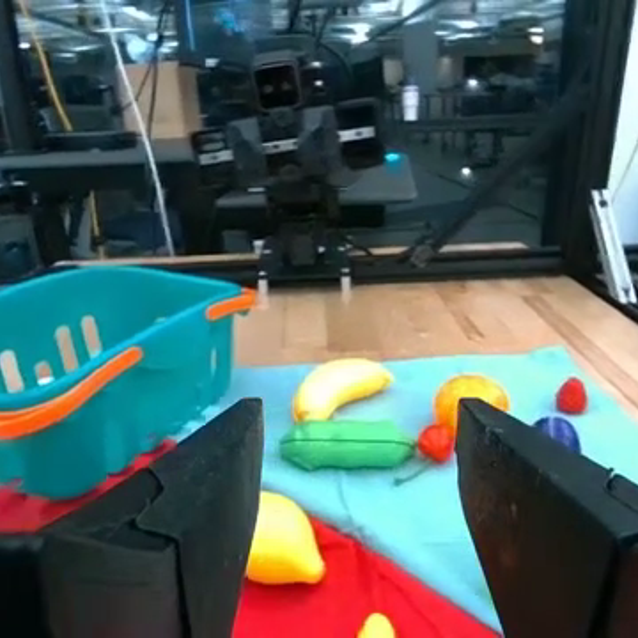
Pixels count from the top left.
<question>Does nudging the green pepper at (323,443) on its right side, as the camera sees it, move it closer or farther, relative to the orange pumpkin?</question>
<answer>Farther.</answer>
<question>A vertical line starts at the photo's centre and slides sideways. To cross the orange pumpkin before reaching a side edge, which way should it slide, left or right?</question>
<answer>Right.</answer>
